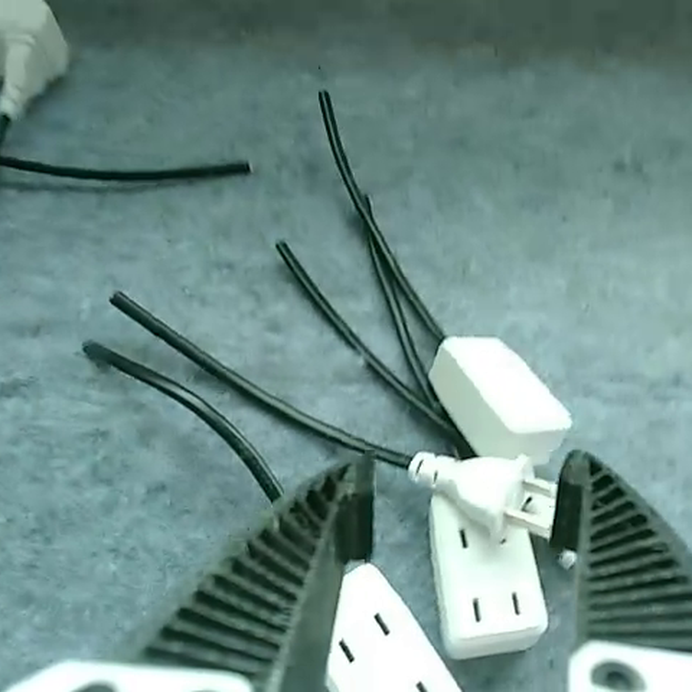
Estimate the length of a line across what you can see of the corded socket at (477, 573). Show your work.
Real size ≈ 3.2 cm
Endpoints: (434, 579), (535, 565)
Apparent size = √((535 − 434)² + (579 − 565)²) = 102 px
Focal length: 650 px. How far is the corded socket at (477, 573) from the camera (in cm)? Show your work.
Distance = focal length × real size / apparent size = 650 × 3.2 / 102 = 20.4 cm
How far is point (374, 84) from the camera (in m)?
0.331
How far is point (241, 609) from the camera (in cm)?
8.6
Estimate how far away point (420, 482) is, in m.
0.214
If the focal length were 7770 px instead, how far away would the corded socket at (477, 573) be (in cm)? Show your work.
Distance = focal length × real size / apparent size = 7770 × 3.2 / 102 = 243.8 cm
